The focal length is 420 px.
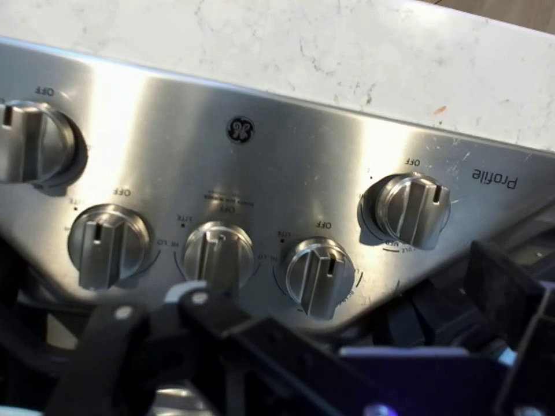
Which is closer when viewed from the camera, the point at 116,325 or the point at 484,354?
the point at 116,325

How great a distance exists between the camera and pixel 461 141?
27.0cm

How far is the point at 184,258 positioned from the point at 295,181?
81 mm

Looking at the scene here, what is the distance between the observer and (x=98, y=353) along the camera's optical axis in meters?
0.092

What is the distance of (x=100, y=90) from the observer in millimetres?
234

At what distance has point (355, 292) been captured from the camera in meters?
0.284

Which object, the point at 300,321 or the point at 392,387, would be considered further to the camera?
the point at 300,321

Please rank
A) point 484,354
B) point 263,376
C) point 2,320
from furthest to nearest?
point 484,354, point 2,320, point 263,376

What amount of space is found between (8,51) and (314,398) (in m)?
0.242

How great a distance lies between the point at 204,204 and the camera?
0.840 feet

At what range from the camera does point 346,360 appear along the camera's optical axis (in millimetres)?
93

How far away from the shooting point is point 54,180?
0.241 meters

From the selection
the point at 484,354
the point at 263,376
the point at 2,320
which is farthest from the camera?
the point at 484,354

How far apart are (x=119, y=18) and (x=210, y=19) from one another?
1.96 inches

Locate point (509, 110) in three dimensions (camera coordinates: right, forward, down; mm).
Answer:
(152, 280, -64)

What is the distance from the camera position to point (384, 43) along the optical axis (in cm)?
25.9

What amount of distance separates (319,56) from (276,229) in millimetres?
109

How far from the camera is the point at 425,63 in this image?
26.5cm

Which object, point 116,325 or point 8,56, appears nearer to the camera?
point 116,325

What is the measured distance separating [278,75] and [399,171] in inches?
3.80

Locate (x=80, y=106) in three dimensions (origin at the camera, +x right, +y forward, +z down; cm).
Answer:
(-10.9, 23.4, -5.7)

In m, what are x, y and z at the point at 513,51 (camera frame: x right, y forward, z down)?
(0.149, 0.271, -0.099)

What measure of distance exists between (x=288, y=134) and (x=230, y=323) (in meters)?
0.170
